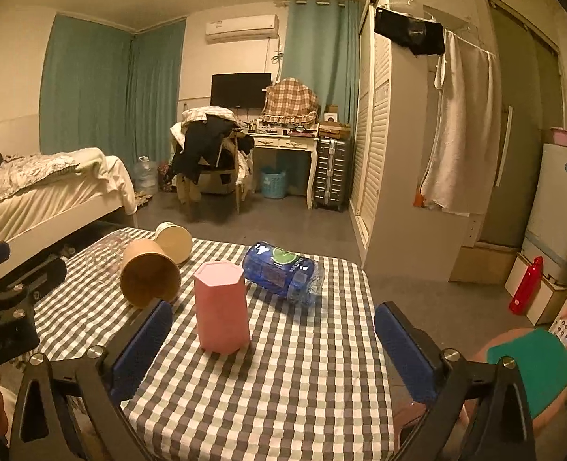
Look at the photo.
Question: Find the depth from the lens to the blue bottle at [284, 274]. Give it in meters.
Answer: Somewhere near 0.318m.

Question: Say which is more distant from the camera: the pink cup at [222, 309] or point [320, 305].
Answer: Probably point [320, 305].

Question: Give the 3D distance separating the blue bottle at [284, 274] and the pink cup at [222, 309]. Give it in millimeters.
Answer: Straight line: 111mm.

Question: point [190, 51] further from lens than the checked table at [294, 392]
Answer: Yes

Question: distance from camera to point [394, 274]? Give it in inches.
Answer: 52.6in from the camera.

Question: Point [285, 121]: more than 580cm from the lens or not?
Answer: No

